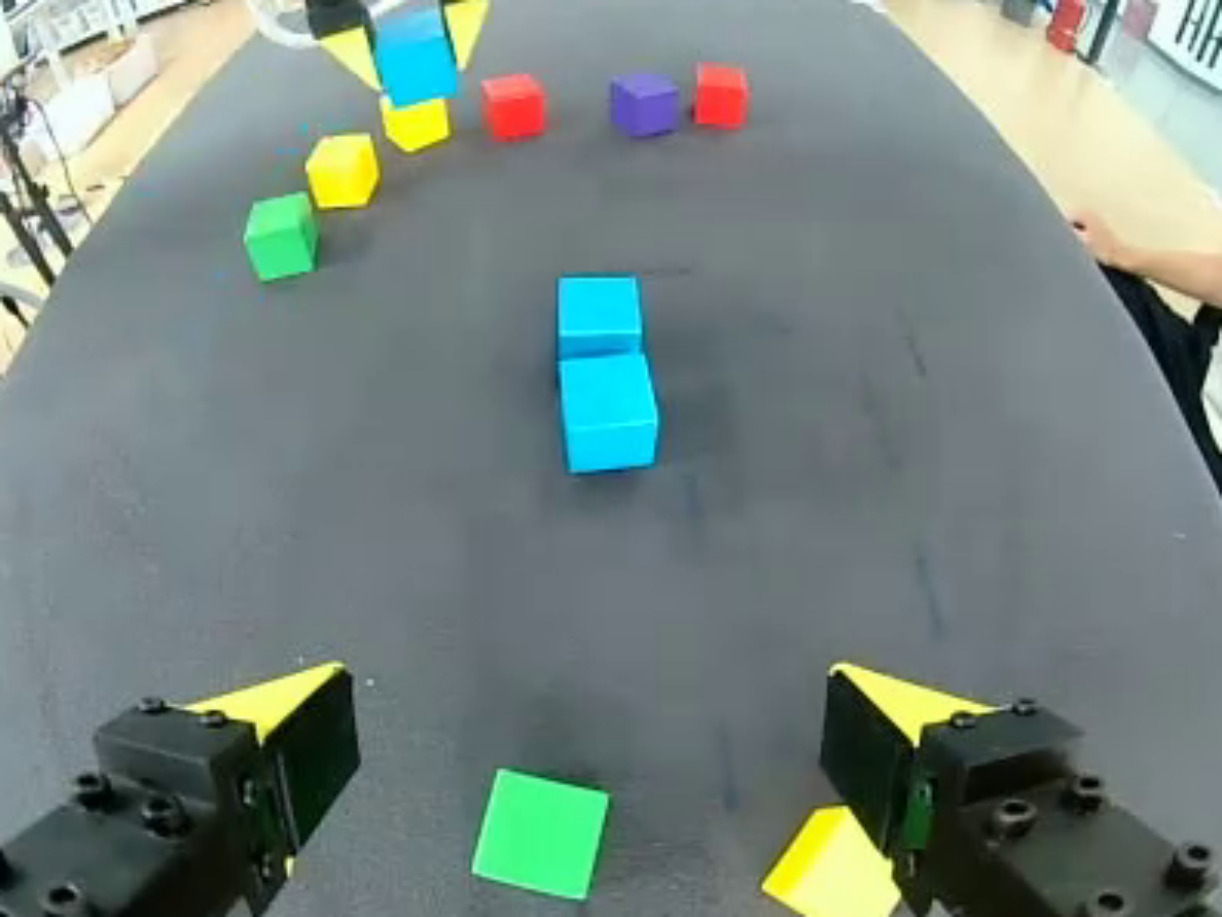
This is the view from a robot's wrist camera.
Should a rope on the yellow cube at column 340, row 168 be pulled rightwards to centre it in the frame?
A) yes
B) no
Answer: A
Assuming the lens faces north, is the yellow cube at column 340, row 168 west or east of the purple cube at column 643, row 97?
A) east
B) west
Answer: B
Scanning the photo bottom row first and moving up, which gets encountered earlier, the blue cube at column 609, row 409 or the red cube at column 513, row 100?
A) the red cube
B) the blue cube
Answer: B
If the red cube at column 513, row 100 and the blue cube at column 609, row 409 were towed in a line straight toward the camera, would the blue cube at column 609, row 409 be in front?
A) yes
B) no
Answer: A
